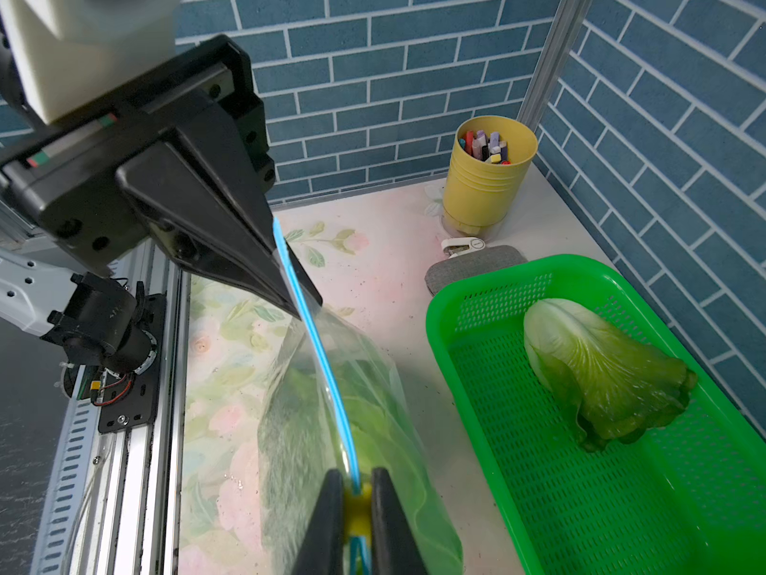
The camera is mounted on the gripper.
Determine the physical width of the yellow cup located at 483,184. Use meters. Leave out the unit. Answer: 0.106
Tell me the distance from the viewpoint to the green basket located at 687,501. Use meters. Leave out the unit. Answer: 0.360
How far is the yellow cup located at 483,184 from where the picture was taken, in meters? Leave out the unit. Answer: 0.469
